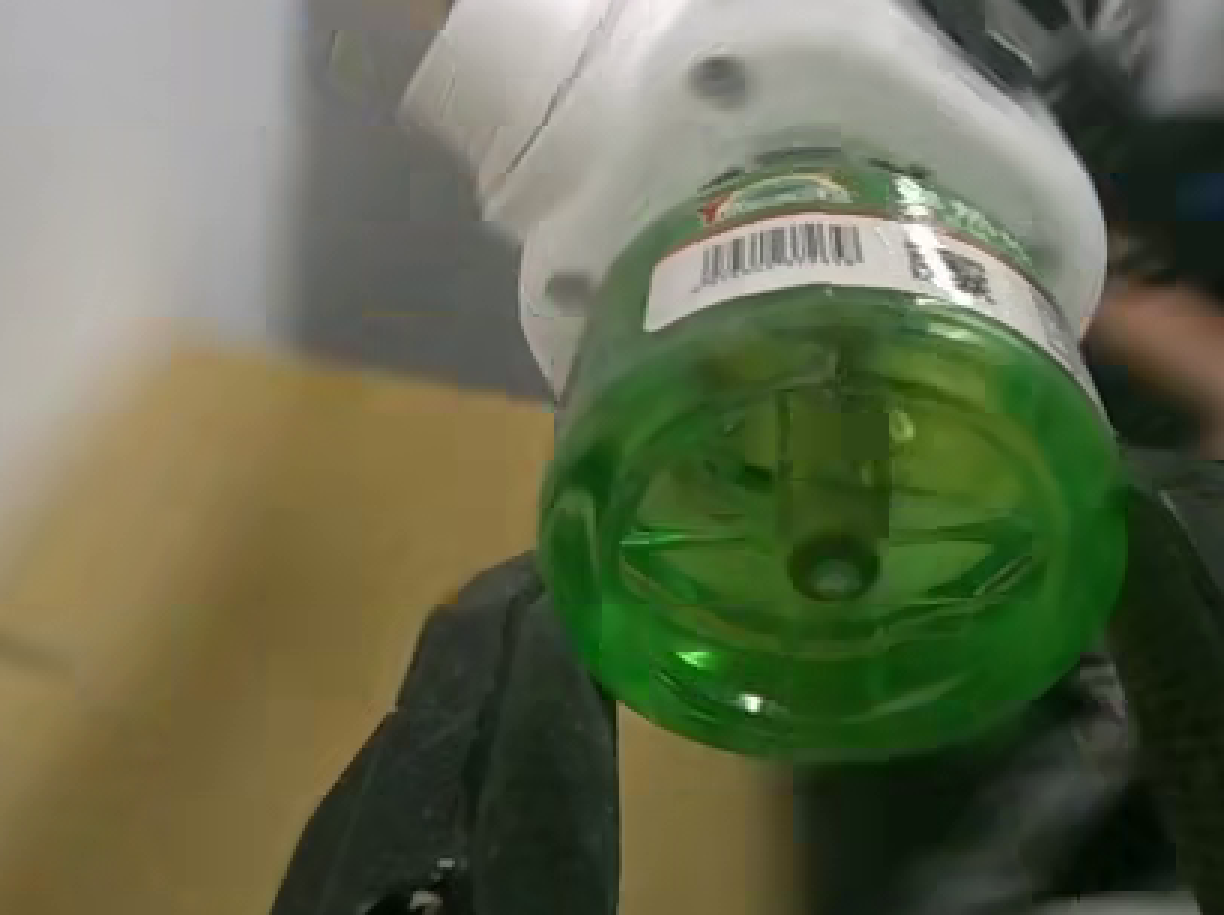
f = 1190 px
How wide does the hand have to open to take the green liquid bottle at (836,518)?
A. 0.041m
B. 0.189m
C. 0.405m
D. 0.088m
A. 0.041m
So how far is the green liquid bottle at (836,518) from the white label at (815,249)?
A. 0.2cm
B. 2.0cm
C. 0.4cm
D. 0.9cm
B. 2.0cm
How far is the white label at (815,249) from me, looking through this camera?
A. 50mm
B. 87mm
B. 87mm
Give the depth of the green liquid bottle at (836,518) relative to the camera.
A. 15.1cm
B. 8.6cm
B. 8.6cm
